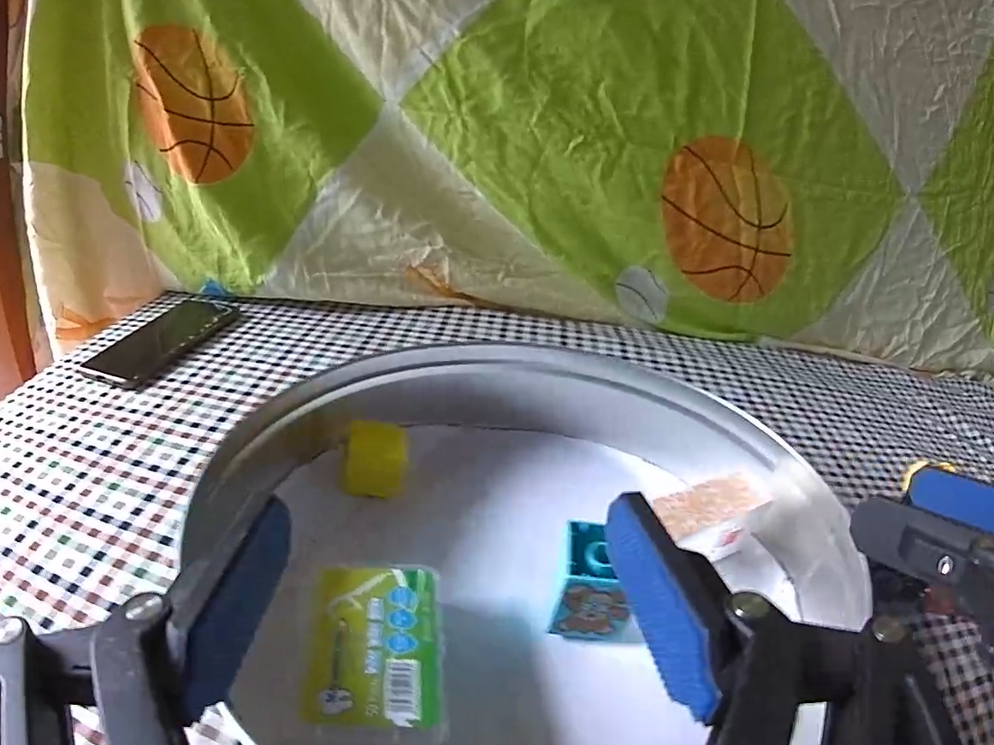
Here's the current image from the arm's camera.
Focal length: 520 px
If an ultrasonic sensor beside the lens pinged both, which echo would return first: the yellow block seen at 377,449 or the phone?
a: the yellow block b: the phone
a
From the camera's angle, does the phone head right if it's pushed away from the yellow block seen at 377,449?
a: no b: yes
a
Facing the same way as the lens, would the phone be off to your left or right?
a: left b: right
a
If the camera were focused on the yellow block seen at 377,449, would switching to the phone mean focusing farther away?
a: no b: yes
b
